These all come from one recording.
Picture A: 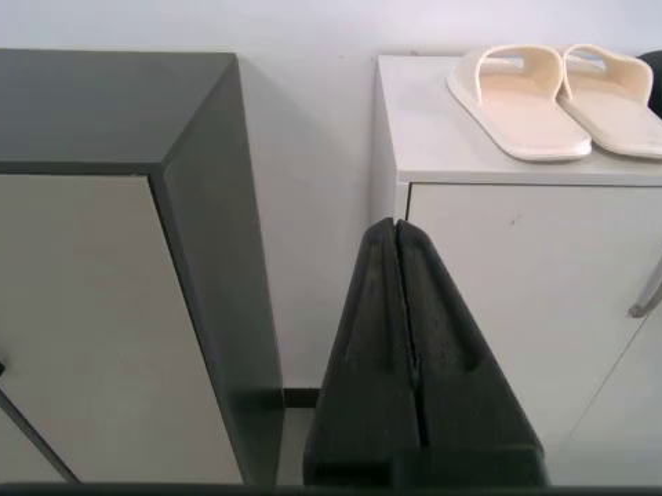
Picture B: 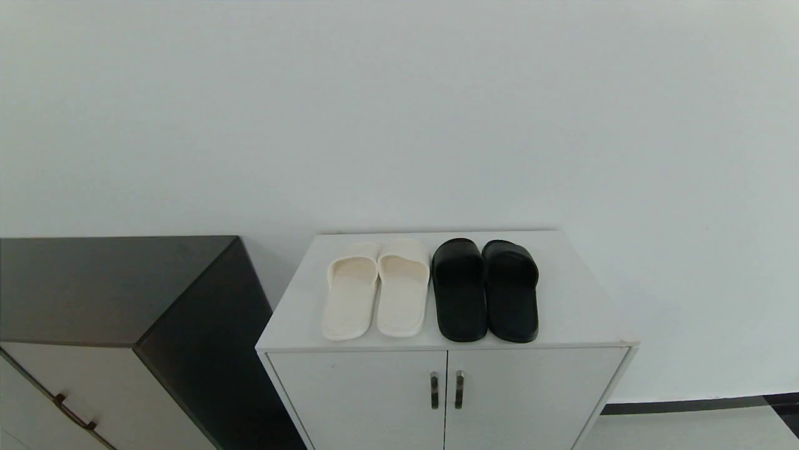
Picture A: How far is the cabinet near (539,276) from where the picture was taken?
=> 14.4 inches
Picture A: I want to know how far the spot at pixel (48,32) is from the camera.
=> 21.1 inches
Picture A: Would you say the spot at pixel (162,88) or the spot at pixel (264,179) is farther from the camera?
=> The spot at pixel (264,179)
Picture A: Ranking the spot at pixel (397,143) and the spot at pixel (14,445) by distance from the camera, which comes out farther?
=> The spot at pixel (14,445)
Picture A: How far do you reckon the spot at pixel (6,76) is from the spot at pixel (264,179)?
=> 11.9 inches
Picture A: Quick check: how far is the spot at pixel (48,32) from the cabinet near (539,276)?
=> 23.4 inches
